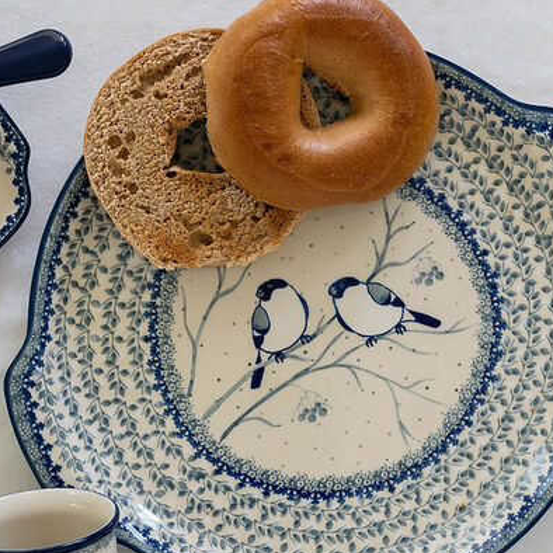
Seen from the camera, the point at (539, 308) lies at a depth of 62 cm.
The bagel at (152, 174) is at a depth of 59 cm.
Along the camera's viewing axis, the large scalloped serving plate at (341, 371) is 62 cm out.
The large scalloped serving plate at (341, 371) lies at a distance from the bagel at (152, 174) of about 13 cm.
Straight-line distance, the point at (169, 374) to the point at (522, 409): 18 cm.
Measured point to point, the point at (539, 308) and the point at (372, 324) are 8 cm apart.
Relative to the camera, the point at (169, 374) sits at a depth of 62 cm.
